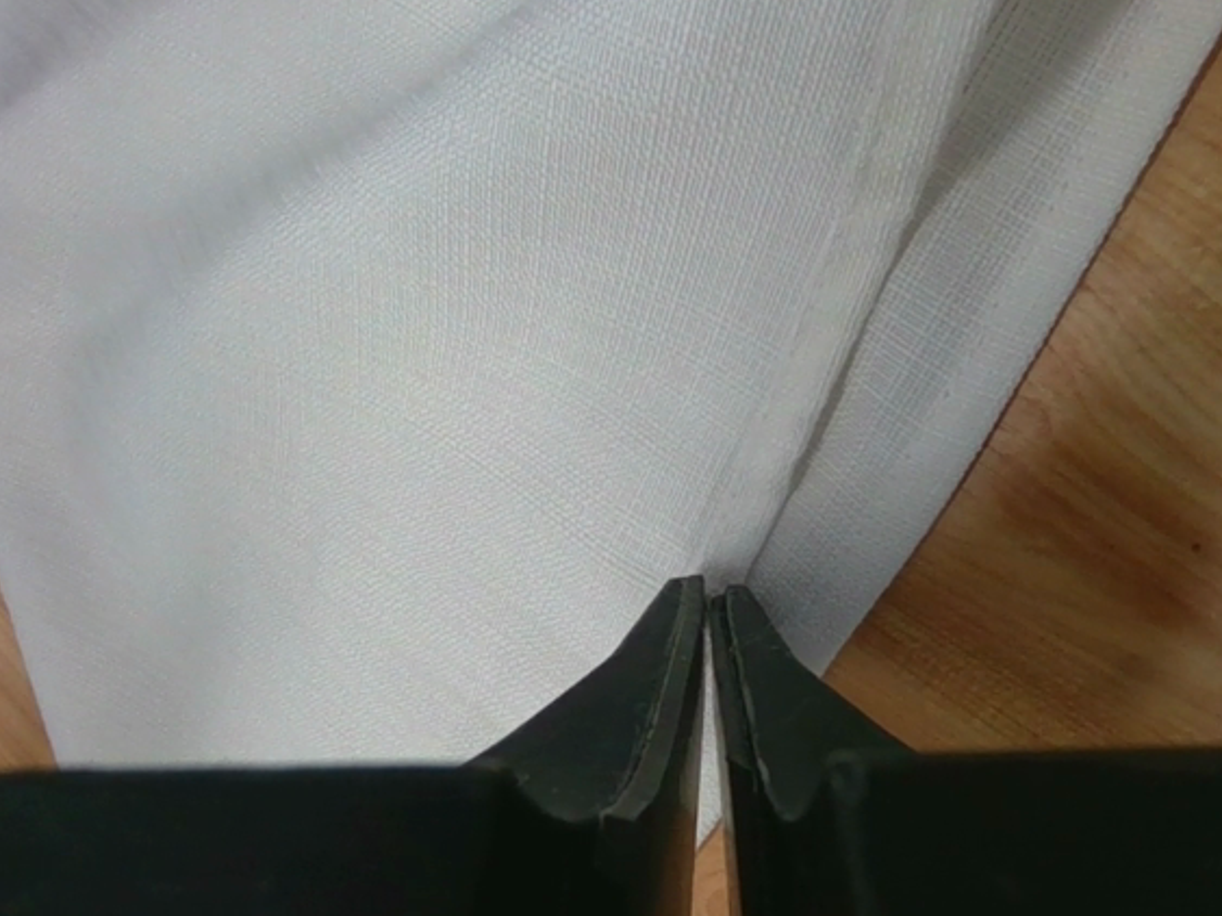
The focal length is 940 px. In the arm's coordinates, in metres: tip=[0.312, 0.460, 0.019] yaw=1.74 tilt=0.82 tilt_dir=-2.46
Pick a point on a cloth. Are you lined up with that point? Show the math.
Cloth: at (476, 300)
Spot straight below the gripper: (722, 595)
Gap right in the picture ~ -0.046 m
Gap up in the picture ~ 0.047 m
Picture right, in the arm's axes = (cos(yaw), sin(yaw)) = (cos(1.74), sin(1.74)) = (-0.168, 0.986)
Picture up, in the arm's axes = (-sin(yaw), cos(yaw)) = (-0.986, -0.168)
Move = gap right * picture right + gap up * picture up = -0.046 * (-0.168, 0.986) + 0.047 * (-0.986, -0.168) = (-0.039, -0.053) m
Goal = tip + move = (0.312, 0.460) + (-0.039, -0.053) = (0.273, 0.407) m
Distance to move = sqrt((-0.039)**2 + (-0.053)**2) = 0.066 m
Lined up (within 0.02 m)? 0.066 >= 0.02, so no
